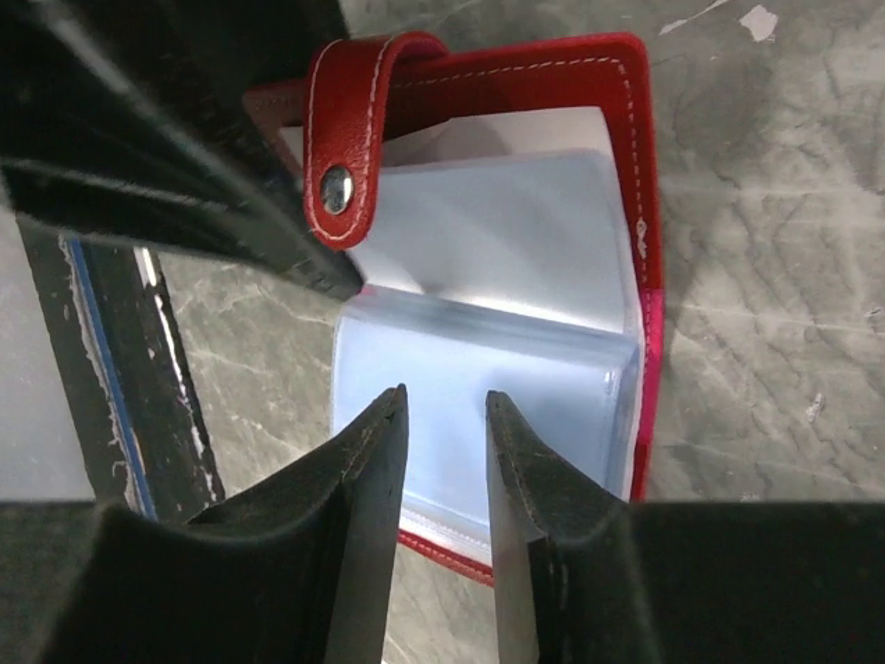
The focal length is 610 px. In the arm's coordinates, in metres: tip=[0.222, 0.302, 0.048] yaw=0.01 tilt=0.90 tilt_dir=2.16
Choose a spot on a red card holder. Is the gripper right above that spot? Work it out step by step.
Red card holder: pixel (384, 87)
Going straight down, the gripper lands at: (518, 374)
Offset right in the image ≈ 0.006 m, after correcting for the viewing angle (in raw pixels, the point is left of the landing spot)
Offset up in the image ≈ 0.069 m
Image right, in the arm's axes = (cos(yaw), sin(yaw)) = (cos(0.01), sin(0.01)) = (1.000, 0.010)
Image up, in the arm's axes = (-sin(yaw), cos(yaw)) = (-0.010, 1.000)
Move = offset right × image right + offset up × image up = 0.006 × (1.000, 0.010) + 0.069 × (-0.010, 1.000) = (0.005, 0.069) m
Target = tip + move = (0.222, 0.302) + (0.005, 0.069) = (0.227, 0.371) m
Distance to move = √(0.005² + 0.069²) = 0.069 m
Lined up (within 0.02 m)? 0.069 ≥ 0.02, so no
